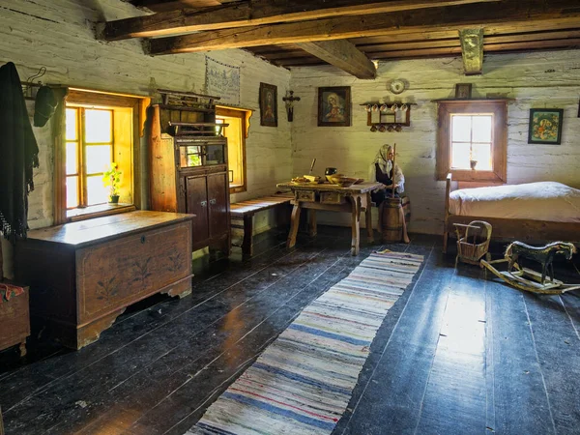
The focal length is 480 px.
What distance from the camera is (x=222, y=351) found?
3.47 m

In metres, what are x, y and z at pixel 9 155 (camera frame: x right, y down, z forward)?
(-2.01, -0.45, 3.41)

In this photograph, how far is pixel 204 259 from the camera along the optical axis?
20.1 ft

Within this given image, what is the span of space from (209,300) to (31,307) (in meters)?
1.51

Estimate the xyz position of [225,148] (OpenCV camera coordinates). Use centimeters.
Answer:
(-81, -87, 601)

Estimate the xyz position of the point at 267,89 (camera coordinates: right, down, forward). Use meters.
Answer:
(-0.37, -2.11, 7.87)

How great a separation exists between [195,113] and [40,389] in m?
3.81

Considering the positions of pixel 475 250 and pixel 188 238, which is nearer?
pixel 188 238

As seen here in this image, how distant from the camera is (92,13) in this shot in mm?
4473

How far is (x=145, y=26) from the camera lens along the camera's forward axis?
437 centimetres

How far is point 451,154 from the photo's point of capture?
7.81m

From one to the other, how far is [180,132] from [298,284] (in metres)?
2.11

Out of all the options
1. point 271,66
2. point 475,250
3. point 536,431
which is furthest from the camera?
point 271,66

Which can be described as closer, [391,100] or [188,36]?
[188,36]

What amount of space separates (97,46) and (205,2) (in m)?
1.13

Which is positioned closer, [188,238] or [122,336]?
[122,336]

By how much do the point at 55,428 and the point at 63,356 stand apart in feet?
3.12

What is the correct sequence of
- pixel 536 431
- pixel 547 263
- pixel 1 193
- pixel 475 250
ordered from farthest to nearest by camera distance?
1. pixel 475 250
2. pixel 547 263
3. pixel 1 193
4. pixel 536 431

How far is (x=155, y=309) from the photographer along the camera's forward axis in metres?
4.32

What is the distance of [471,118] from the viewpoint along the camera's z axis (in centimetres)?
768

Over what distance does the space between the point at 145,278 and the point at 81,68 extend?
2.03 metres

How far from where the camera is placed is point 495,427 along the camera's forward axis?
2.56 meters

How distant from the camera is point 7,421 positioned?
259 cm
